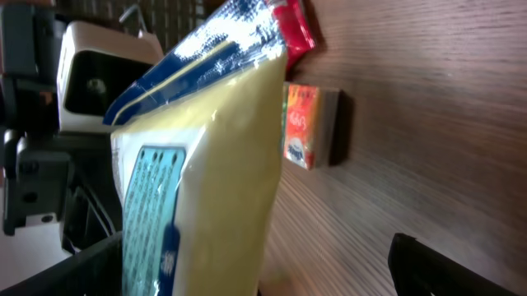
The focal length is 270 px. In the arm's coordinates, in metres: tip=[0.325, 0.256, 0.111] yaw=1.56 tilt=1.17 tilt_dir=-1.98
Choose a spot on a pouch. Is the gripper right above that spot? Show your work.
Pouch: at (215, 164)
Where the gripper would land: (465, 206)
Offset right in the image ~ 0.022 m (measured in the arm's xy plane; from this camera angle, the point appears left of the landing spot)
Offset up in the image ~ 0.032 m
Image right, in the arm's axes = (cos(yaw), sin(yaw)) = (cos(1.56), sin(1.56)) = (0.011, 1.000)
Image up, in the arm's axes = (-sin(yaw), cos(yaw)) = (-1.000, 0.011)
Move = offset right * image right + offset up * image up = 0.022 * (0.011, 1.000) + 0.032 * (-1.000, 0.011) = (-0.032, 0.022) m
Target = tip + move = (0.325, 0.256) + (-0.032, 0.022) = (0.293, 0.278) m
Distance to move = sqrt((-0.032)**2 + 0.022**2) = 0.039 m
Lined up (within 0.02 m)? 0.039 >= 0.02, so no
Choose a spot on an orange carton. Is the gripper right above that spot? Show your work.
Orange carton: at (304, 127)
Where the gripper would land: (465, 206)
Offset right in the image ~ -0.118 m
Offset up in the image ~ 0.044 m
Image right, in the arm's axes = (cos(yaw), sin(yaw)) = (cos(1.56), sin(1.56)) = (0.011, 1.000)
Image up, in the arm's axes = (-sin(yaw), cos(yaw)) = (-1.000, 0.011)
Move = offset right * image right + offset up * image up = -0.118 * (0.011, 1.000) + 0.044 * (-1.000, 0.011) = (-0.045, -0.118) m
Target = tip + move = (0.325, 0.256) + (-0.045, -0.118) = (0.280, 0.138) m
Distance to move = sqrt((-0.045)**2 + (-0.118)**2) = 0.126 m
Lined up (within 0.02 m)? 0.126 >= 0.02, so no
